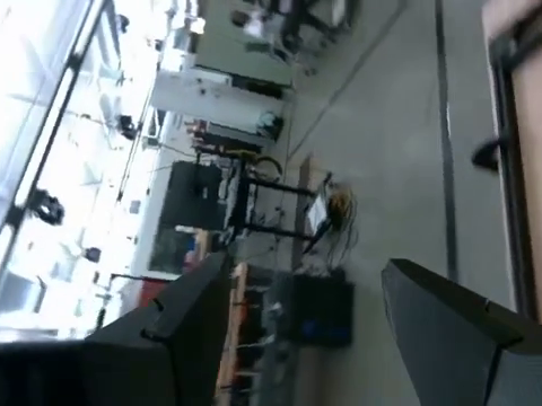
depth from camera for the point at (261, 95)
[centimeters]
569.6 centimeters
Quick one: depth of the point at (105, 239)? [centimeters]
474.0 centimeters
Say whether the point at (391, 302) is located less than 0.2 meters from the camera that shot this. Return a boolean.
True
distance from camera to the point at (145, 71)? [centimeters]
518.4 centimeters
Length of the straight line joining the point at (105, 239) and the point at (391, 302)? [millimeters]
5143 millimeters
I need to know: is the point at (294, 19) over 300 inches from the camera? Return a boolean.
False
